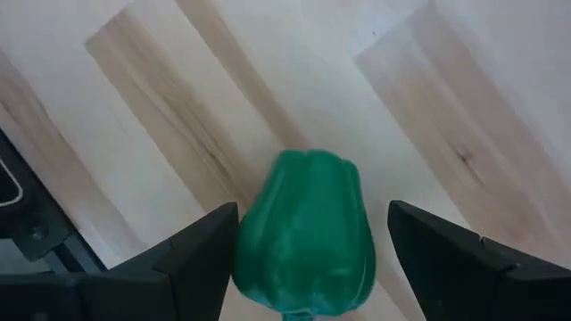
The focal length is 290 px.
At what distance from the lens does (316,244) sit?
79 mm

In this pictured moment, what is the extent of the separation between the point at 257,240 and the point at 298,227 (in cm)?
1.3

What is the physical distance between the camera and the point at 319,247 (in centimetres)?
7.9

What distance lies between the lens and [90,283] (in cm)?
3.8

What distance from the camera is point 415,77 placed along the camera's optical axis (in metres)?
0.11

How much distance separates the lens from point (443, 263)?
2.90 inches

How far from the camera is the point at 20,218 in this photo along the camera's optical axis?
117mm

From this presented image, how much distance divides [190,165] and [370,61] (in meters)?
0.08

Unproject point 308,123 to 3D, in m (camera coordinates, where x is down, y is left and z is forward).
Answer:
(-0.016, -0.008, 0.116)

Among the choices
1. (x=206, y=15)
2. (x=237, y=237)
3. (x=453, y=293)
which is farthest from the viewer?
(x=206, y=15)

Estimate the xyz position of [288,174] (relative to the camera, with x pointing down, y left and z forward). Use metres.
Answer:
(0.004, -0.001, 0.092)

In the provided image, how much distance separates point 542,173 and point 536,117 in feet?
0.07

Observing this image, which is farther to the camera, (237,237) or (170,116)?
(170,116)

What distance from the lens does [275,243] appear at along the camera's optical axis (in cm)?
8.1

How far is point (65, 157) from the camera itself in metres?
0.12

